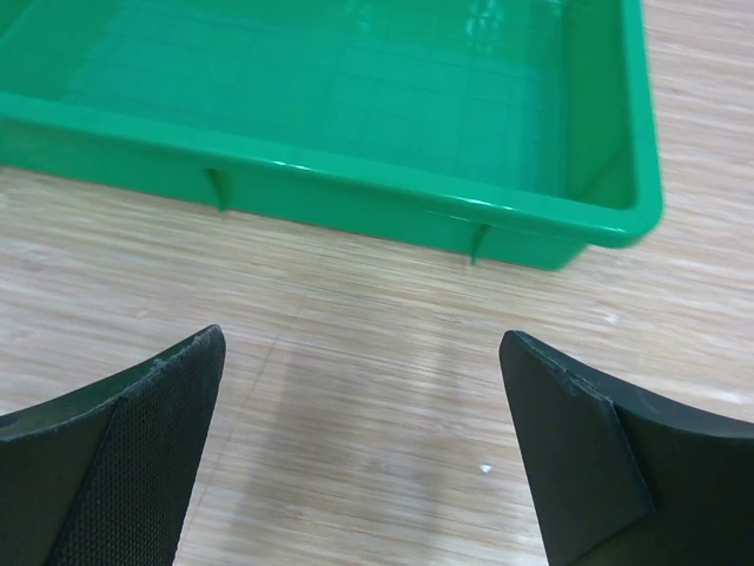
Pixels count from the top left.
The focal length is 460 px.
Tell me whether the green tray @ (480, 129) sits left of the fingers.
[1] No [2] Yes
[1]
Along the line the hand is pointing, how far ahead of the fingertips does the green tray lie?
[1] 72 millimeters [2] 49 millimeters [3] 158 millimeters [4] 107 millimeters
[3]
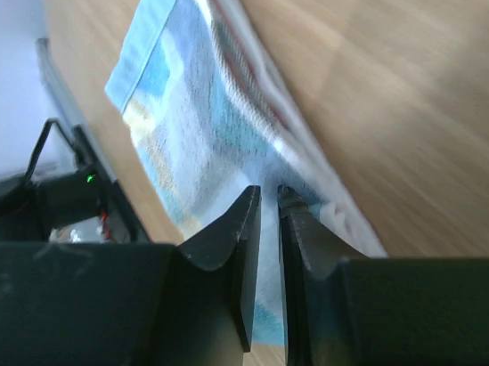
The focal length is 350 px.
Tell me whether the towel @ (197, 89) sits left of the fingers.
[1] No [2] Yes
[2]
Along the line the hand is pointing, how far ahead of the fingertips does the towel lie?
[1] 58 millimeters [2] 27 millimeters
[1]
